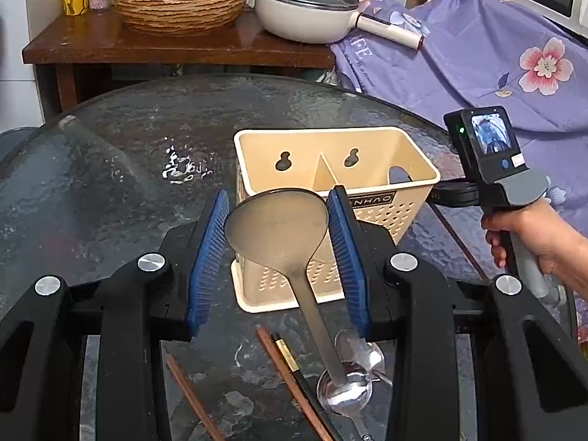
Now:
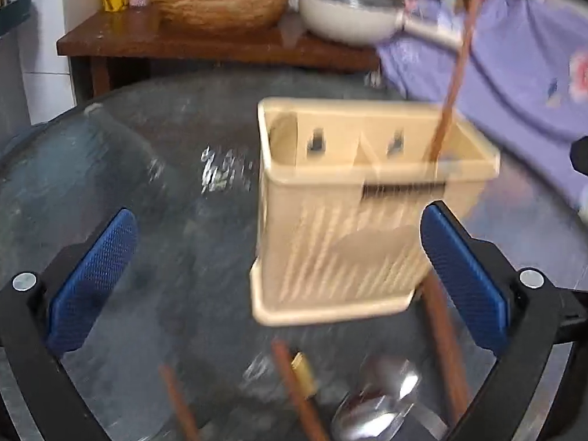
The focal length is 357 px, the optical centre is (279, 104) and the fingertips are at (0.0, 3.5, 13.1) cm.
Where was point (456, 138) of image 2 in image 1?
[405, 150]
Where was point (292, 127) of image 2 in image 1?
[264, 150]
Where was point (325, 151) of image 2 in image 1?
[291, 169]
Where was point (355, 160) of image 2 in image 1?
[316, 174]
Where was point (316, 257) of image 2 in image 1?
[288, 257]
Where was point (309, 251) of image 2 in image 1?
[282, 252]
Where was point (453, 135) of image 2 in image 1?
[401, 148]
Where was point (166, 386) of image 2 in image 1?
[172, 372]
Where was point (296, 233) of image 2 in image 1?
[270, 238]
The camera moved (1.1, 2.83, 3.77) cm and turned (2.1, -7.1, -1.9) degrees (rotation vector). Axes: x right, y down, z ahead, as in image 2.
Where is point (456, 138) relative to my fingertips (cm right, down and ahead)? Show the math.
In image 1: (405, 150)
Lens distortion: large, but it mostly cancels out here
Without the rotation = (405, 150) rotated by (-2.1, 7.1, 1.9) degrees = (456, 171)
Parallax in y = 171 - 138 = 33 px
Pixels from centre = 171 - 104 = 67 px
Depth = (focal length * move down - pixels from centre * move ahead) / parallax = (357 * 2.83 - 67 * 3.77) / 33 = (1010.31 - 252.59) / 33 = 757.72 / 33 = 23.0 cm
Right of the camera ~ 12.6 cm
Down from the camera ~ 2.5 cm
From the fingertips = (right, down, depth) - fingertips = (12.6, 2.5, 23.0) - (0.0, 3.5, 13.1) = (12.6, -1.0, 9.9) cm
Between the fingers? no
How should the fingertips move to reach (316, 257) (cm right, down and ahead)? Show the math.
In image 1: (288, 257)
Lens distortion: too large to triangulate
Estimated depth ~ 20.1 cm
Right of the camera ~ 2.3 cm
Down from the camera ~ 9.3 cm
From the fingertips = (right, down, depth) - fingertips = (2.3, 9.3, 20.1) - (0.0, 3.5, 13.1) = (2.3, 5.8, 7.0) cm
Between the fingers? no
